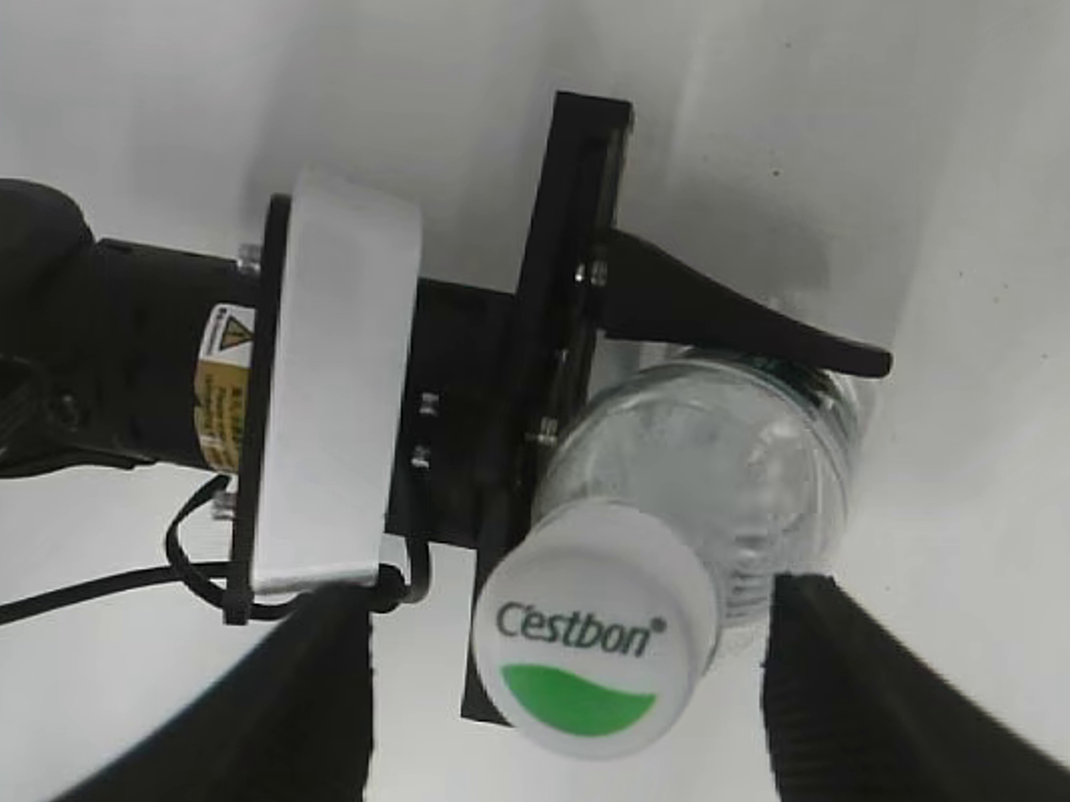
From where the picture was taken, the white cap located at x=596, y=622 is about 11 centimeters away.
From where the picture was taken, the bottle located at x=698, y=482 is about 17 centimeters away.
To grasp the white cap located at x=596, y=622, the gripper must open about 3 centimeters.
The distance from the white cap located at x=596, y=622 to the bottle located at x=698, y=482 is 6 centimeters.
